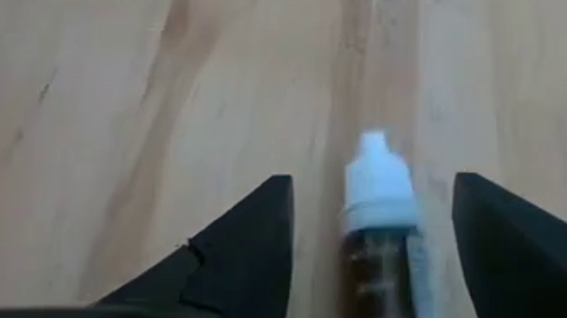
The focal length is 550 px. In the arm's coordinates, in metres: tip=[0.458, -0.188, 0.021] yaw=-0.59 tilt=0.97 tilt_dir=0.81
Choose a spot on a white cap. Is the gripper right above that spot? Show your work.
White cap: at (378, 186)
Spot straight below the gripper: (361, 203)
Error right in the picture ≈ 0.004 m
Error up in the picture ≈ 0.004 m
Picture right, in the arm's axes = (cos(yaw), sin(yaw)) = (cos(-0.59), sin(-0.59)) = (0.831, -0.556)
Picture up, in the arm's axes = (-sin(yaw), cos(yaw)) = (0.556, 0.831)
Move = error right · picture right + error up · picture up = 0.004 · (0.831, -0.556) + 0.004 · (0.556, 0.831) = (0.006, 0.001) m
New position = tip + move = (0.458, -0.188) + (0.006, 0.001) = (0.464, -0.187) m
Distance to move = √(0.006² + 0.001²) = 0.006 m
Lined up (within 0.02 m)? 0.006 < 0.02, so yes
